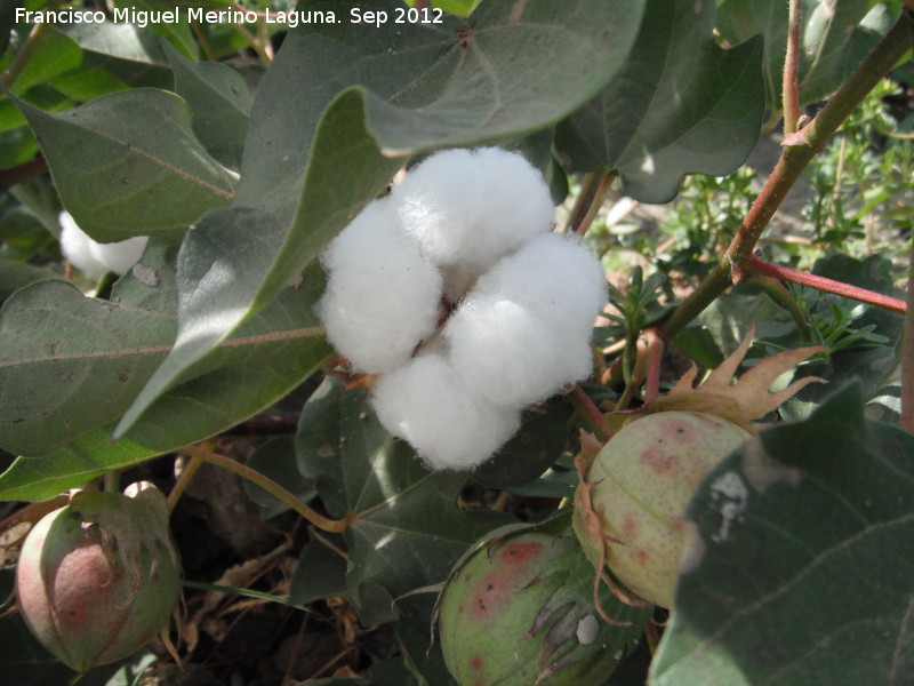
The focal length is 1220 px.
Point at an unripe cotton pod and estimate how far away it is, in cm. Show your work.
Location: (670, 469)
Endpoints: (596, 565), (802, 348)
Span in pixels = √((802 - 596)² + (565 - 348)²) = 299 px
Real span ≈ 5.8 cm
Distance from the camera = focal length × real span / span in pixels = 1220 × 5.8 / 299 = 23.7 cm
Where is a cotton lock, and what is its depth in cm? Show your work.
Location: (462, 303)
Endpoints: (450, 468), (473, 150)
Span in pixels = √((473 - 450)² + (468 - 150)²) = 319 px
Real span ≈ 6.9 cm
Distance from the camera = focal length × real span / span in pixels = 1220 × 6.9 / 319 = 26.4 cm
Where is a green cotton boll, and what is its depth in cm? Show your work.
Location: (98, 576)
Endpoints: (55, 656), (149, 485)
Span in pixels = √((149 - 55)² + (656 - 485)²) = 195 px
Real span ≈ 4.7 cm
Distance from the camera = focal length × real span / span in pixels = 1220 × 4.7 / 195 = 29.4 cm
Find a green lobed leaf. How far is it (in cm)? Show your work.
Location: (130, 164)
Endpoints: (16, 102), (229, 200)
Span in pixels = √((229 - 16)² + (200 - 102)²) = 234 px
Real span ≈ 5.6 cm
Distance from the camera = focal length × real span / span in pixels = 1220 × 5.6 / 234 = 29.2 cm
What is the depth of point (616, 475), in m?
0.24
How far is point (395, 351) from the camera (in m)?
0.27
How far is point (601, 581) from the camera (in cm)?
24.8
